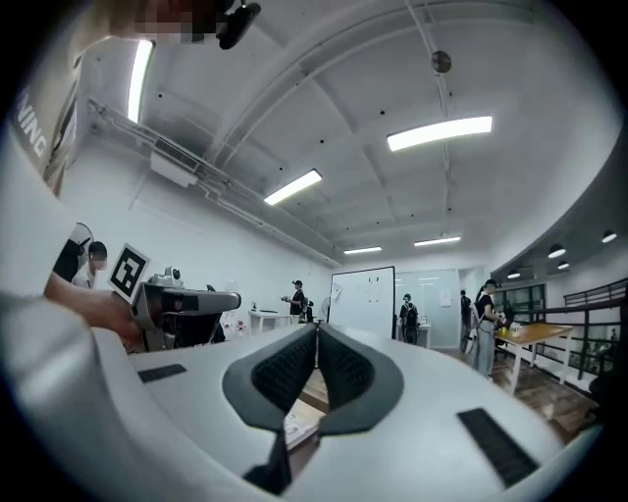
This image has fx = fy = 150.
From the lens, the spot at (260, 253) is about 3.74m away.
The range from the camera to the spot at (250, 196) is 3.23m.
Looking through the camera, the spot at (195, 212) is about 2.52m away.
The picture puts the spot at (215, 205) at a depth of 2.88m.
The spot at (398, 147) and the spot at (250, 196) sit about 3.16m from each other.
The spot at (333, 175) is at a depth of 2.91m.
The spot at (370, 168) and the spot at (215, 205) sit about 3.39m from each other.
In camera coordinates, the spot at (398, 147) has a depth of 1.28m.
